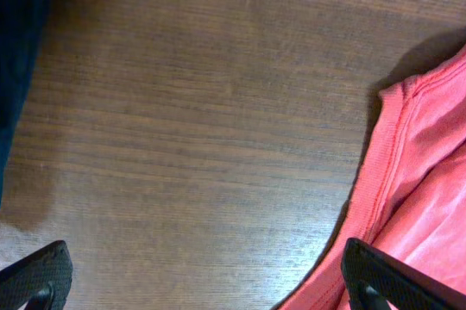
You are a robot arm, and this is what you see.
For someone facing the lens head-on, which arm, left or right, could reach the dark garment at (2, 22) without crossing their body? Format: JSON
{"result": "right"}
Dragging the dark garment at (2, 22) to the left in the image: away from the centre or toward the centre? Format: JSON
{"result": "away from the centre"}
